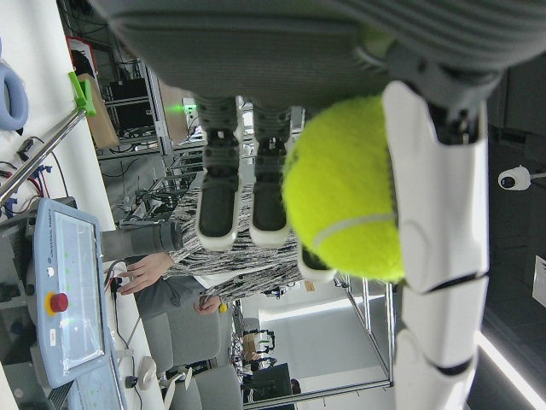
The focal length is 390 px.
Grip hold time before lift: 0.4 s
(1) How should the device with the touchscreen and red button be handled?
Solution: Hold it by its edges and avoid pressing the red button by accident.
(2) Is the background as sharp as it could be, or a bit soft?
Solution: A bit soft and grainy
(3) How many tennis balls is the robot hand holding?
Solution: The robot hand is holding one tennis ball.
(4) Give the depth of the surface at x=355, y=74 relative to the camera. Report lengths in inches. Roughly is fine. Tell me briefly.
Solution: About 3 in.
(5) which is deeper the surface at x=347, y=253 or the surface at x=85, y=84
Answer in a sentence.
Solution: That's the surface at x=85, y=84.
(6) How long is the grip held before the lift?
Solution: 0.4 s
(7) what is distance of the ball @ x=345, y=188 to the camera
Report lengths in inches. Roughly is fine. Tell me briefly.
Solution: Approximately 4 in.
